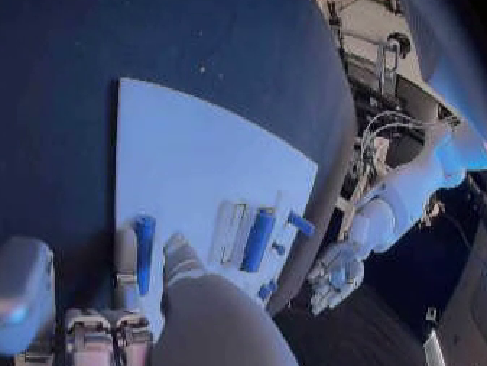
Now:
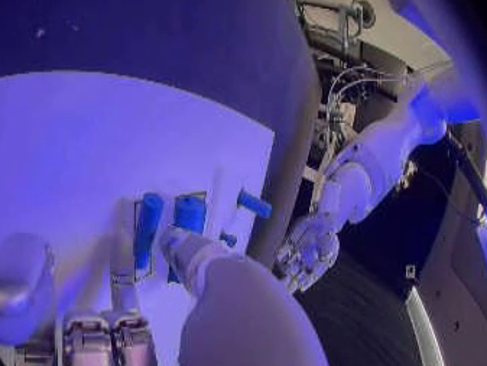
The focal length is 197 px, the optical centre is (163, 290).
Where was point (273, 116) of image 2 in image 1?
[315, 148]
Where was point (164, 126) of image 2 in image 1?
[252, 152]
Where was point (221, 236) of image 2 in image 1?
[273, 245]
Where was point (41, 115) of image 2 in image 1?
[191, 122]
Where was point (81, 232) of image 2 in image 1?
[196, 214]
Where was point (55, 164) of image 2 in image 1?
[193, 160]
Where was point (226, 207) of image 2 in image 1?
[280, 221]
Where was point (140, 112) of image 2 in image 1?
[242, 139]
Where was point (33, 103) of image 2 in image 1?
[189, 113]
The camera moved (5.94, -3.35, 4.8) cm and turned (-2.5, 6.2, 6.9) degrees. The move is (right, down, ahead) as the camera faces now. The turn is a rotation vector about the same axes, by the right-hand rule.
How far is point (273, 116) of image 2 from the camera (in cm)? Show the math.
Same point in image 1: (315, 148)
Lens distortion: too large to triangulate
Depth by eye ~ 24.3 cm
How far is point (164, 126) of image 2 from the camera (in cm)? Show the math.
Same point in image 1: (252, 152)
Lens distortion: too large to triangulate
Depth by eye ~ 13.1 cm
